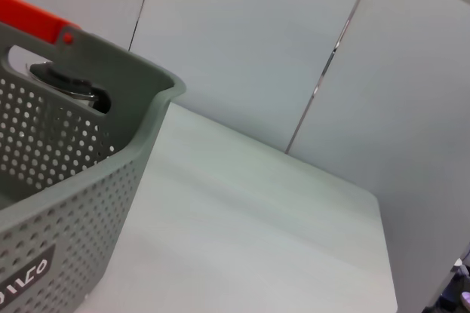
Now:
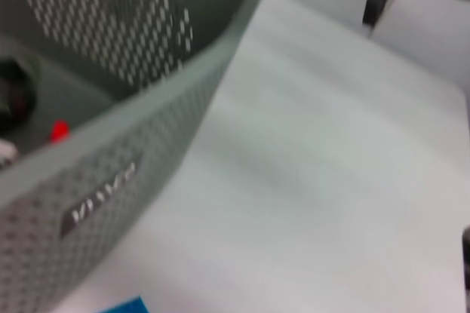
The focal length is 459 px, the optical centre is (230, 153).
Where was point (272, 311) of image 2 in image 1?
out of view
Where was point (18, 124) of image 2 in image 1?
out of view
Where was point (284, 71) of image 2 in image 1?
[210, 184]
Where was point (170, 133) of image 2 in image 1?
[84, 234]
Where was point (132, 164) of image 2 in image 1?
[44, 260]
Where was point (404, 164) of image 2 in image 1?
[325, 261]
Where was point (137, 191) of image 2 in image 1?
[53, 292]
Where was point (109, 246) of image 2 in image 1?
out of view
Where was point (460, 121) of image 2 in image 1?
[375, 221]
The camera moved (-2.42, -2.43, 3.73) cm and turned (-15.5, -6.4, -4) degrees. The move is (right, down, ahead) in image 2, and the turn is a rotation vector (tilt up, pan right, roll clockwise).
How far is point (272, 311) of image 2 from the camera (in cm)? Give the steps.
Same point in image 1: out of view, so can't triangulate
Estimated depth ~ 32.3 cm
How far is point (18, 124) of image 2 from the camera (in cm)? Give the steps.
Same point in image 1: out of view, so can't triangulate
Estimated depth ~ 35.7 cm
